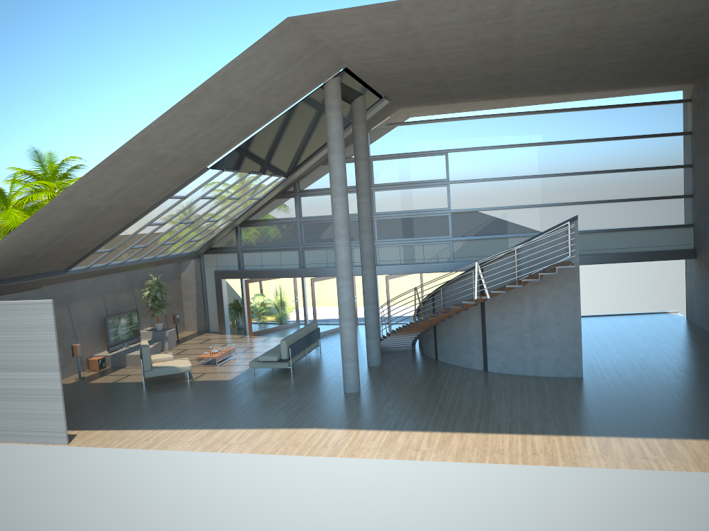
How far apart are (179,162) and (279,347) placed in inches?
255

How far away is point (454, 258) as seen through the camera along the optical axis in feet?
63.2

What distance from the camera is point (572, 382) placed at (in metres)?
13.4

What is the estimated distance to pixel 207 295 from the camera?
2236 centimetres

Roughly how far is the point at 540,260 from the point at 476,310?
6.55 ft

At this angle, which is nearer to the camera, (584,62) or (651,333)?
(584,62)

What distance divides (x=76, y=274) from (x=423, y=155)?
10513mm

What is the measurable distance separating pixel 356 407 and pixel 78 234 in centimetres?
713

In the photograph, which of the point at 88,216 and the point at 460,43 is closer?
the point at 460,43

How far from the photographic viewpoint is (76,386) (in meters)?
15.9

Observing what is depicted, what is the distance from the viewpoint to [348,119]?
16783 mm

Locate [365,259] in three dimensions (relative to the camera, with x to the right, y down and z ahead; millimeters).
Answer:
(275, -151, 15747)

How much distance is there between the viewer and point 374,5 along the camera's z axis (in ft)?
30.7

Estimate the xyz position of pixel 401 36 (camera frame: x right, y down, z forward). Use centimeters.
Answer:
(84, -414, 1108)

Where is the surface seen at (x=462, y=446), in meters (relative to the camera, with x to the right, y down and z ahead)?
(1.81, 3.03, 10.26)

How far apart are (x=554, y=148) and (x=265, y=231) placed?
31.8 ft

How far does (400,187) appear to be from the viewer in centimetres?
1932

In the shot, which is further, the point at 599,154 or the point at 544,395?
the point at 599,154

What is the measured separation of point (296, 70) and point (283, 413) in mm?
6835

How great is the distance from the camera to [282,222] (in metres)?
20.6

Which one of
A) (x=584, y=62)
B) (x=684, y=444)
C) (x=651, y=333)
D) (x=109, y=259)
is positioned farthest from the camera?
(x=651, y=333)

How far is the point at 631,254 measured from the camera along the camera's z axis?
60.5 feet

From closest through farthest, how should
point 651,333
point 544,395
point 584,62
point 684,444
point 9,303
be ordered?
point 684,444
point 9,303
point 544,395
point 584,62
point 651,333
